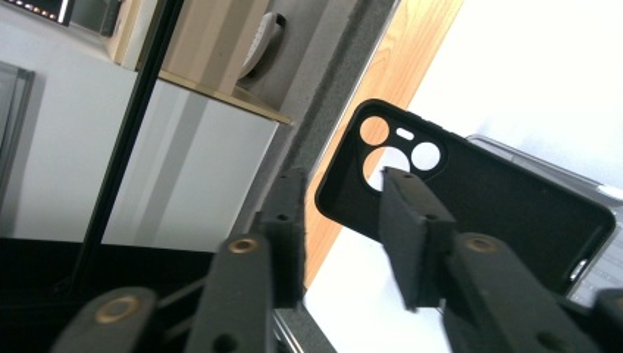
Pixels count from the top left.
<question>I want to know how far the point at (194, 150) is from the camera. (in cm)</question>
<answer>It's about 127.5 cm away.</answer>
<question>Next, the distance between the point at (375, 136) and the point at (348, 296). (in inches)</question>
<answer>Straight line: 7.6 in.</answer>
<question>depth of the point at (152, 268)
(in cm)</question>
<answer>It's 112.2 cm away.</answer>
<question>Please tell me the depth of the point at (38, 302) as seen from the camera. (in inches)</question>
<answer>It's roughly 35.3 in from the lens.</answer>
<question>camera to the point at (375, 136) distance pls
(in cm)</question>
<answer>It's about 19.8 cm away.</answer>
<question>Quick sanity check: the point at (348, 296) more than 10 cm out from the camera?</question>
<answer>yes</answer>
